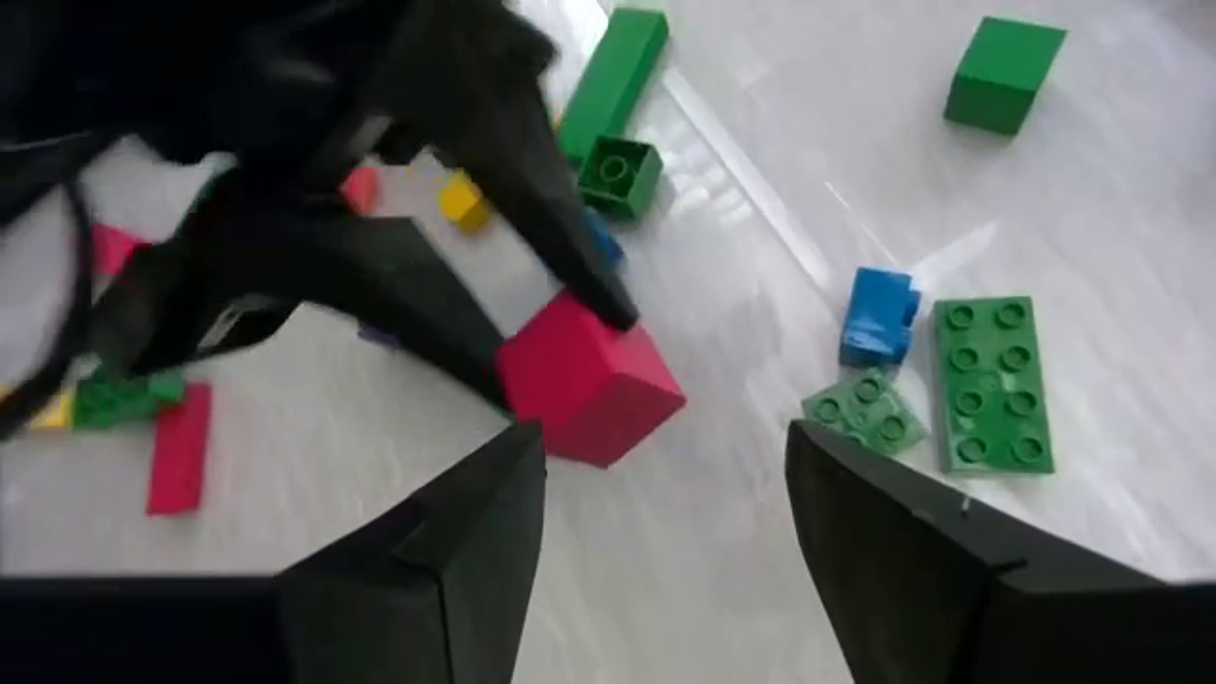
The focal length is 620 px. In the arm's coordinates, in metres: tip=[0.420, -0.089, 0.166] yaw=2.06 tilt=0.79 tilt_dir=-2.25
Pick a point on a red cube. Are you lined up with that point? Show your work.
Red cube: at (589, 382)
Going straight down, the gripper lands at: (783, 520)
Gap right in the image ≈ -0.023 m
Gap up in the image ≈ 0.020 m
Image right, in the arm's axes = (cos(yaw), sin(yaw)) = (cos(2.06), sin(2.06)) = (-0.470, 0.883)
Image up, in the arm's axes = (-sin(yaw), cos(yaw)) = (-0.883, -0.470)
Move = gap right * image right + gap up * image up = -0.023 * (-0.470, 0.883) + 0.020 * (-0.883, -0.470) = (-0.007, -0.030) m
Goal = tip + move = (0.420, -0.089) + (-0.007, -0.030) = (0.413, -0.119) m
Length of the move = sqrt((-0.007)^2 + (-0.030)^2) = 0.031 m
Lined up (within 0.02 m)? 0.031 >= 0.02, so no
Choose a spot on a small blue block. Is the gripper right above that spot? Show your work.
Small blue block: at (884, 303)
Going straight down, the gripper lands at: (783, 520)
Gap right in the image ≈ 0.048 m
Gap up in the image ≈ 0.074 m
Image right, in the arm's axes = (cos(yaw), sin(yaw)) = (cos(2.06), sin(2.06)) = (-0.470, 0.883)
Image up, in the arm's axes = (-sin(yaw), cos(yaw)) = (-0.883, -0.470)
Move = gap right * image right + gap up * image up = 0.048 * (-0.470, 0.883) + 0.074 * (-0.883, -0.470) = (-0.088, 0.008) m
Goal = tip + move = (0.420, -0.089) + (-0.088, 0.008) = (0.332, -0.081) m
Length of the move = sqrt((-0.088)^2 + 0.008^2) = 0.088 m
Lined up (within 0.02 m)? 0.088 >= 0.02, so no
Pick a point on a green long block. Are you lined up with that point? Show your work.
Green long block: at (622, 63)
Going straight down, the gripper lands at: (783, 520)
Gap right in the image ≈ -0.057 m
Gap up in the image ≈ 0.233 m
Image right, in the arm's axes = (cos(yaw), sin(yaw)) = (cos(2.06), sin(2.06)) = (-0.470, 0.883)
Image up, in the arm's axes = (-sin(yaw), cos(yaw)) = (-0.883, -0.470)
Move = gap right * image right + gap up * image up = -0.057 * (-0.470, 0.883) + 0.233 * (-0.883, -0.470) = (-0.179, -0.160) m
Goal = tip + move = (0.420, -0.089) + (-0.179, -0.160) = (0.241, -0.249) m
Length of the move = sqrt((-0.179)^2 + (-0.160)^2) = 0.240 m
Lined up (within 0.02 m)? 0.240 >= 0.02, so no
